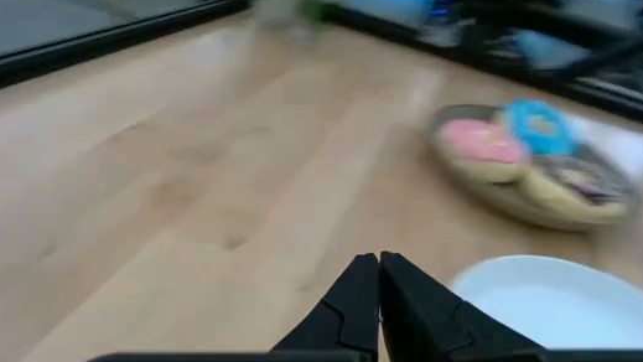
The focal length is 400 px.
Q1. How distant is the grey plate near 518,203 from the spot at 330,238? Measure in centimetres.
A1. 16.2

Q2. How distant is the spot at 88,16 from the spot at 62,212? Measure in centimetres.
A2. 255.9

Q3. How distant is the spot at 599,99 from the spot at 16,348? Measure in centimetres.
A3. 76.1

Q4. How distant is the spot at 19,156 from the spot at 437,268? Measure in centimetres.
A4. 31.1

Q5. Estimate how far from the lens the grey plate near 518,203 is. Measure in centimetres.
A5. 32.2

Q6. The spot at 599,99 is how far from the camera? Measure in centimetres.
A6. 62.5

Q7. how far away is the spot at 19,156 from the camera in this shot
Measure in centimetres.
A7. 29.6

